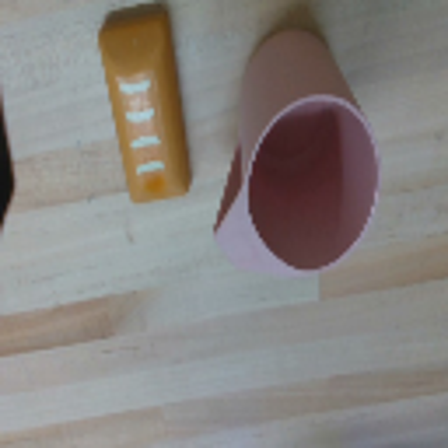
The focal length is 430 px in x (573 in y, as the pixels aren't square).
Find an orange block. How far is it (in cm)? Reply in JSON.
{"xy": [141, 106], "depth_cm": 30.3}
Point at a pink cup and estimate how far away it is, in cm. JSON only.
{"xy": [306, 176], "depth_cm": 31.9}
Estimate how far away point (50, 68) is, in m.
0.319
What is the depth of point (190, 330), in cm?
41.2
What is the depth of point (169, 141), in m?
0.317
